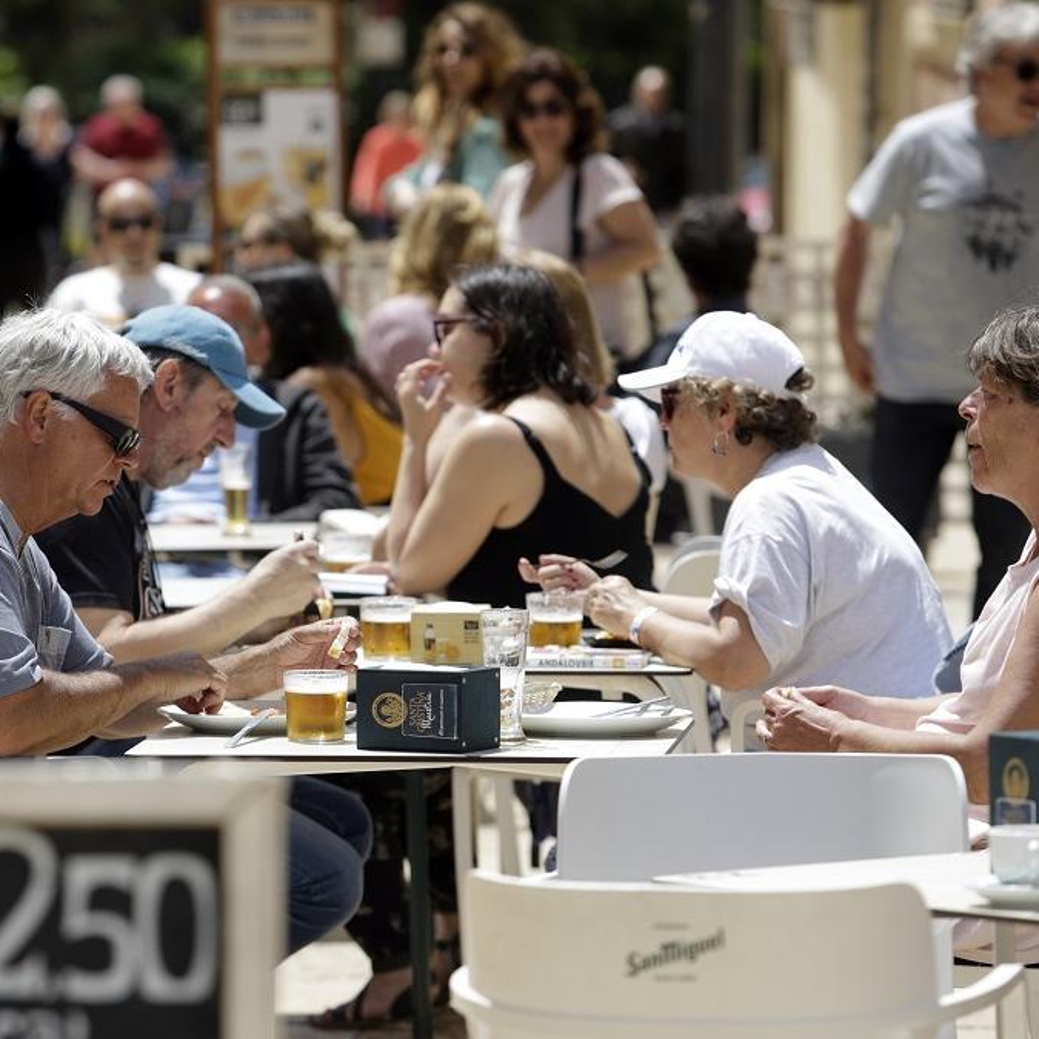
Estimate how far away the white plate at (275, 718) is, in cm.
918.0
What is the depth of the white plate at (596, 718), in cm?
911.7
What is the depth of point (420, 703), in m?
8.617
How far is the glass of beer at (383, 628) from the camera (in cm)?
988.3
